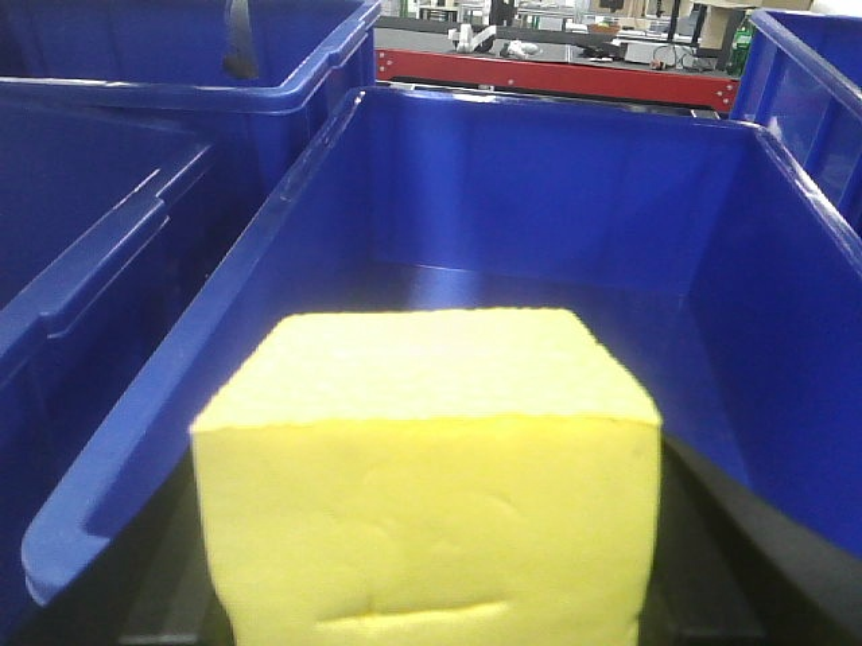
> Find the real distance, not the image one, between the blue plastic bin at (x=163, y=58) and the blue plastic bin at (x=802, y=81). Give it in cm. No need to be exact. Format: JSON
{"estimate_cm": 76}
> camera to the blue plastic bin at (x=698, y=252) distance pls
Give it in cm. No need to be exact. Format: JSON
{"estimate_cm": 61}
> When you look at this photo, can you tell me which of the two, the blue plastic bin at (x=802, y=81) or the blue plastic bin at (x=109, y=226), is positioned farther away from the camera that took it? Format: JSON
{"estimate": "blue plastic bin at (x=802, y=81)"}
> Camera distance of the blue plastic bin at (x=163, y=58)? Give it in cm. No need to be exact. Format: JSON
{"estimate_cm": 83}
